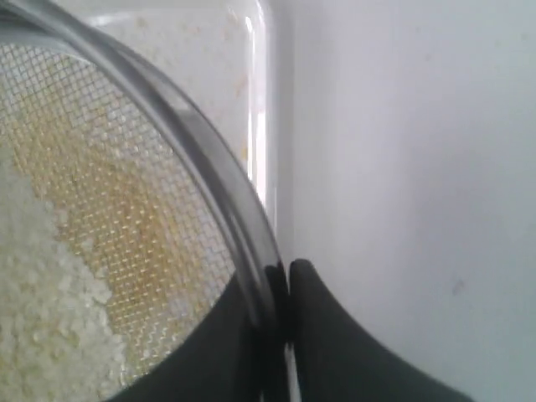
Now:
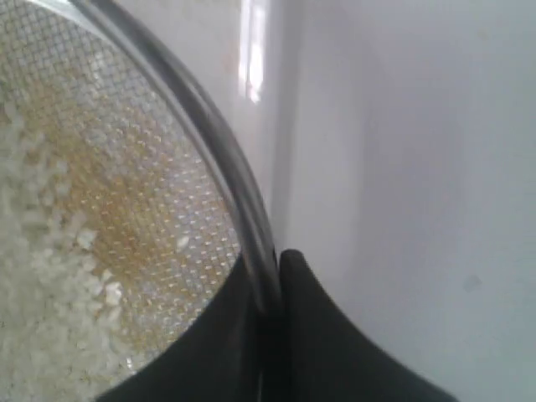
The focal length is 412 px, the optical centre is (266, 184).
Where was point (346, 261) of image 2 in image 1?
[324, 267]
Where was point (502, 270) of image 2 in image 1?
[458, 271]
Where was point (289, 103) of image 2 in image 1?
[274, 132]
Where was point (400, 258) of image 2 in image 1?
[370, 262]
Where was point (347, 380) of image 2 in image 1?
on the gripper
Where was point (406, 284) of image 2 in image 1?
[377, 287]
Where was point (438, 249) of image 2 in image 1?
[402, 253]
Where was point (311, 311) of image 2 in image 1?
on the gripper
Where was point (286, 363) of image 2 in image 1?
on the gripper
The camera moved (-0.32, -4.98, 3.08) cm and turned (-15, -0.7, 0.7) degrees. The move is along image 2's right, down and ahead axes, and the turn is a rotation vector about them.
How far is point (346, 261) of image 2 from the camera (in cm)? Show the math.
Same point in image 1: (324, 267)
Lens distortion: small
Without the rotation = (324, 267) rotated by (15, 0.7, -0.7) degrees = (328, 157)
Shift in y = 157 - 261 = -104 px
Pixels from centre = 157 - 184 = -27 px
Depth = (focal length * move down - pixels from centre * move ahead) / shift = (412 * (-4.98) - (-27) * 3.08) / (-104) = (-2051.76 - (-83.16)) / (-104) = -1968.6 / (-104) = 18.9 cm
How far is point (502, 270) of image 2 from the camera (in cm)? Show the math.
Same point in image 1: (458, 271)
Lens distortion: small
Without the rotation = (458, 271) rotated by (15, 0.7, -0.7) degrees = (461, 160)
Shift in y = 160 - 270 = -110 px
Pixels from centre = 160 - 184 = -24 px
Depth = (focal length * move down - pixels from centre * move ahead) / shift = (412 * (-4.98) - (-24) * 3.08) / (-110) = (-2051.76 - (-73.92)) / (-110) = -1977.84 / (-110) = 18.0 cm
